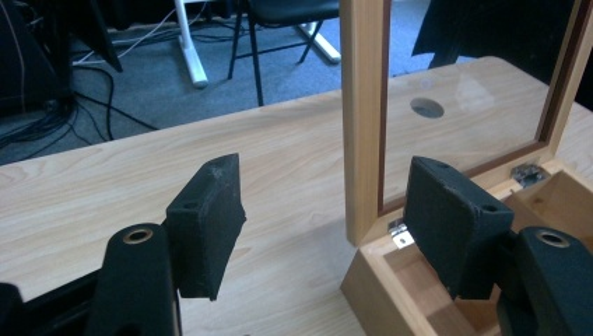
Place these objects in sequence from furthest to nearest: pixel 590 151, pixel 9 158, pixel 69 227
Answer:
pixel 9 158 > pixel 590 151 > pixel 69 227

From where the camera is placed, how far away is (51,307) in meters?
0.06

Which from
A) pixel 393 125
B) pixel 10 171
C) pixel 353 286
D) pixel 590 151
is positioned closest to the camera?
pixel 393 125

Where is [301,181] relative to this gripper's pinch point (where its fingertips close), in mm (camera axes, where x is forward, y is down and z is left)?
(226, 7, 4)

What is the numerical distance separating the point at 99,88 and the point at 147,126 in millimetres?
386

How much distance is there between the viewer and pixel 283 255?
28.1 cm

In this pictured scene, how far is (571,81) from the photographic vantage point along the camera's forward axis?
24.4cm

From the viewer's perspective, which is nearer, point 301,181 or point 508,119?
point 508,119

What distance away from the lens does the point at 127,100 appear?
1358 mm

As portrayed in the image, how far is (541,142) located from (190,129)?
375mm

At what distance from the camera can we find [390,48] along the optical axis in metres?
0.17

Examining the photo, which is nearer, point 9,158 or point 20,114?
point 9,158

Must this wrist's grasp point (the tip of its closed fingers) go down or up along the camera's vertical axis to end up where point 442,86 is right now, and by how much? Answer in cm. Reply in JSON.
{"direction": "up", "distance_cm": 6.3}

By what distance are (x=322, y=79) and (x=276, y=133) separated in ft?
4.03

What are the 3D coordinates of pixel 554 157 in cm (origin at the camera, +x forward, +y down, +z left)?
(28.3, -1.0, -24.3)

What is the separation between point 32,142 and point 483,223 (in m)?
1.53

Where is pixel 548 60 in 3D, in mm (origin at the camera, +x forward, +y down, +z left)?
(239, -85, -200)

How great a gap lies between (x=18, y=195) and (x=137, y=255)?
35.1 cm

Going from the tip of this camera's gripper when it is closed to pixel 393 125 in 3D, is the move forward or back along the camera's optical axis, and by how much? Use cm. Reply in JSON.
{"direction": "forward", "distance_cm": 7.4}

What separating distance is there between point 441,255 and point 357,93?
4.09 inches

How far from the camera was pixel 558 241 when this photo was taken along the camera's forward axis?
65mm

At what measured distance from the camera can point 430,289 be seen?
0.26m

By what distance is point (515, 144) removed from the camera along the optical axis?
0.26 meters

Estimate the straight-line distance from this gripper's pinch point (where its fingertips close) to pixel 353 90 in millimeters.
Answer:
73

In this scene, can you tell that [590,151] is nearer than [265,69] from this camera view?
Yes

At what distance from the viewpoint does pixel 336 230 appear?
30.1 centimetres

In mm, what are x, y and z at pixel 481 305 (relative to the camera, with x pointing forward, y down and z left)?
(232, 106, -143)
